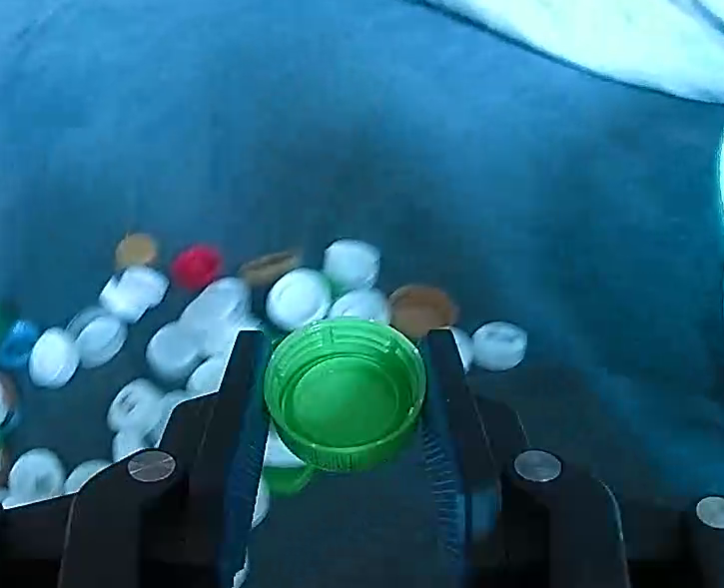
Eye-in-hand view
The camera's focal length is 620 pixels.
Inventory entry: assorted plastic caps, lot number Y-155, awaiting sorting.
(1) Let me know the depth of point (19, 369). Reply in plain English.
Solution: Somewhere near 336 mm.
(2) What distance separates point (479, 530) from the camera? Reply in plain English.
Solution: Roughly 78 mm from the viewpoint.
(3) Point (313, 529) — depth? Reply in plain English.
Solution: It's about 283 mm away.
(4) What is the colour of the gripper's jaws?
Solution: Black
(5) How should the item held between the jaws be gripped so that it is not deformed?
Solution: Gently, by its outer rim
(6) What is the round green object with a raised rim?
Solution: A plastic bottle cap
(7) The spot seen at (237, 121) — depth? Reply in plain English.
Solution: Roughly 509 mm from the viewpoint.
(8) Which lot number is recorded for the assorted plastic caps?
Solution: Y-155
